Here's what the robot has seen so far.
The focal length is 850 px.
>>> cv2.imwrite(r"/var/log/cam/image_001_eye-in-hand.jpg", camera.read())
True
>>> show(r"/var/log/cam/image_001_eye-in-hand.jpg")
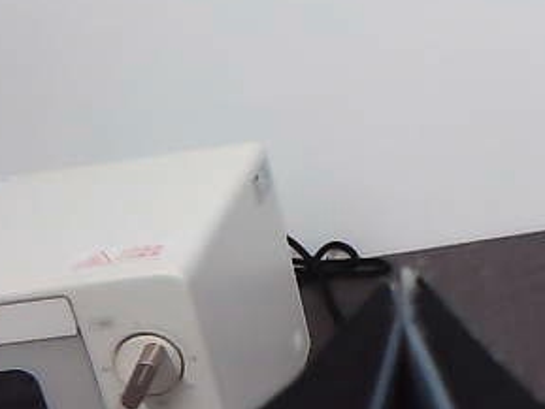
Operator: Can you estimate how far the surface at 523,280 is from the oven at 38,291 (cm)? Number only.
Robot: 46.1
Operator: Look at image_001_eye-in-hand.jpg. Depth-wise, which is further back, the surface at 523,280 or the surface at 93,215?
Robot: surface at 523,280
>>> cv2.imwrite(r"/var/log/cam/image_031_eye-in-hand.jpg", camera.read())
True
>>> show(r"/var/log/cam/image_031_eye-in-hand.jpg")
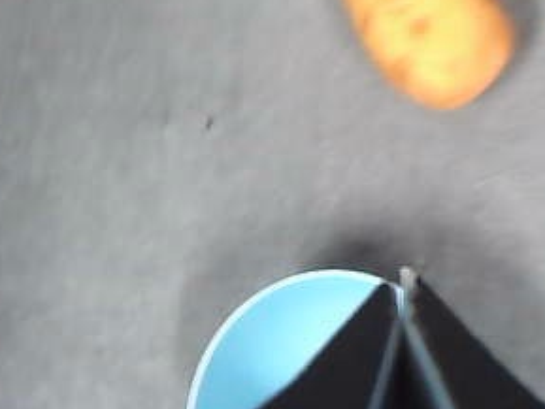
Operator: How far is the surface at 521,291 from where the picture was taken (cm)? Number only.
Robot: 36.0
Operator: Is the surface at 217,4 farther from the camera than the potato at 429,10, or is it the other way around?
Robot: surface at 217,4
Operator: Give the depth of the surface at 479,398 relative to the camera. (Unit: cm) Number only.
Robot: 9.2
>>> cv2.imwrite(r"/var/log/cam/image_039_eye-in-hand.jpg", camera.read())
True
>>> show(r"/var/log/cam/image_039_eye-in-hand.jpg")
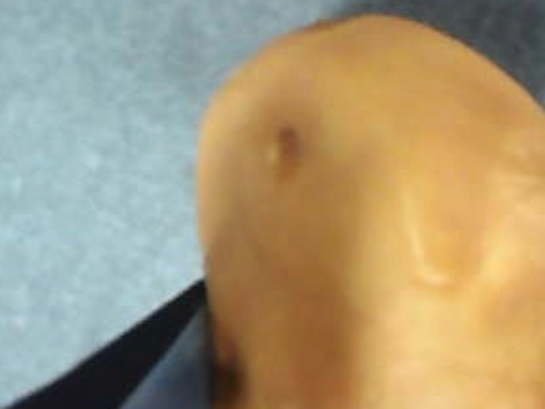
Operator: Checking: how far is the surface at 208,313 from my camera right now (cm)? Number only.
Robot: 11.9
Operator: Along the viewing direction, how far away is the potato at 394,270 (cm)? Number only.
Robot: 9.6
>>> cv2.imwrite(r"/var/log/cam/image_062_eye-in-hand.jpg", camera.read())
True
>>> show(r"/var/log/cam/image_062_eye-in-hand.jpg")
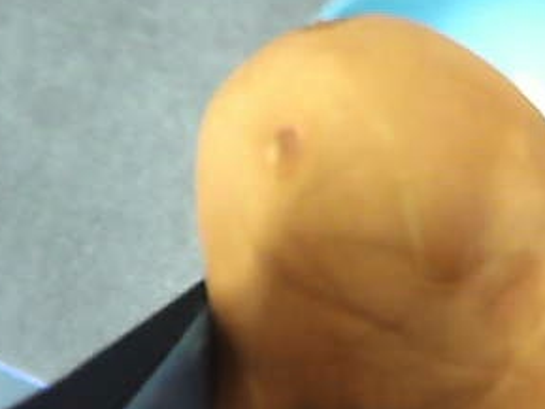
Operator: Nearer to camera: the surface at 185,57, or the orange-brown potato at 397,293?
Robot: orange-brown potato at 397,293
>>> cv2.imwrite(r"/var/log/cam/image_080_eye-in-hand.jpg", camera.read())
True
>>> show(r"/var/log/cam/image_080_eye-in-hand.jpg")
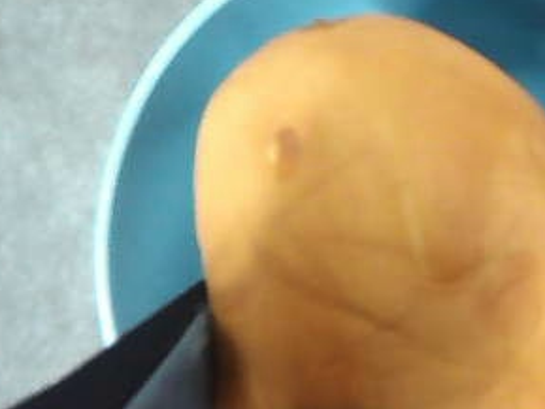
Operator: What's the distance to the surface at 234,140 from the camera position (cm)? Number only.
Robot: 11.0
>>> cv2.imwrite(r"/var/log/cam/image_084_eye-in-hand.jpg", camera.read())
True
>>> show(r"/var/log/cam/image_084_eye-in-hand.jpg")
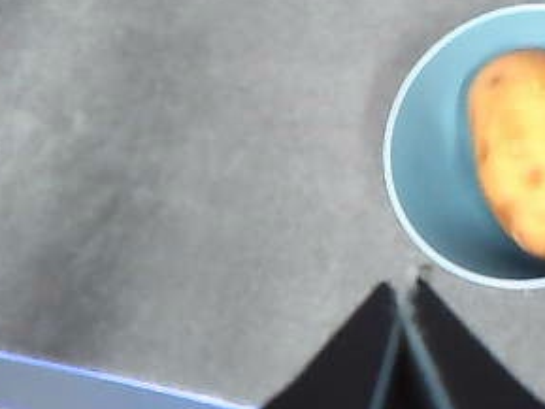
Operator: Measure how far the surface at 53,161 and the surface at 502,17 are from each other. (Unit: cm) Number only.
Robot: 29.1
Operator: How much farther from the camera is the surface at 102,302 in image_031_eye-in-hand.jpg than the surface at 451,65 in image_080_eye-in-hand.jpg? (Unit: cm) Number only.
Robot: 33.5
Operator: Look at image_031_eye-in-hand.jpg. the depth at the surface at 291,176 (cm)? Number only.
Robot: 41.1
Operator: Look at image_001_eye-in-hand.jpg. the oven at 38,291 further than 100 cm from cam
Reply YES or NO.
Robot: NO
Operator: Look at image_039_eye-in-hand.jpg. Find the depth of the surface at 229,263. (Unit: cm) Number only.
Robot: 11.2
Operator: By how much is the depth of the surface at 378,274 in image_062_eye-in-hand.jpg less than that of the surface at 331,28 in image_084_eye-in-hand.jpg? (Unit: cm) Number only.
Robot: 35.8
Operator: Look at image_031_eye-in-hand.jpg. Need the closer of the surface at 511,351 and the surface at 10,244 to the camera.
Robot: surface at 511,351
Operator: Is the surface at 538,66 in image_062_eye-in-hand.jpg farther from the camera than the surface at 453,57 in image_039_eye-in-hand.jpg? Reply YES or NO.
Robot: YES
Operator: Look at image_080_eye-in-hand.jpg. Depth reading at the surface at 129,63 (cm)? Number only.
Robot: 23.0
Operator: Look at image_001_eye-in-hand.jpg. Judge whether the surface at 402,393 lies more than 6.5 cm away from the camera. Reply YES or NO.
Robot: YES
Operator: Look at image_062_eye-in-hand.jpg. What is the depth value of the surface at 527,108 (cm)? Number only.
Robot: 10.9
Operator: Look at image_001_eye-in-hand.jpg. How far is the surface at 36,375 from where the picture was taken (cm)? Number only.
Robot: 49.7
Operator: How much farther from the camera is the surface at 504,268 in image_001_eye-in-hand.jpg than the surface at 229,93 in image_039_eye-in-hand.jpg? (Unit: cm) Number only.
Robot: 68.1
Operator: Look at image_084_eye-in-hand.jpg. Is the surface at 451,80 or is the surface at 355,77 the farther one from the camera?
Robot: surface at 355,77
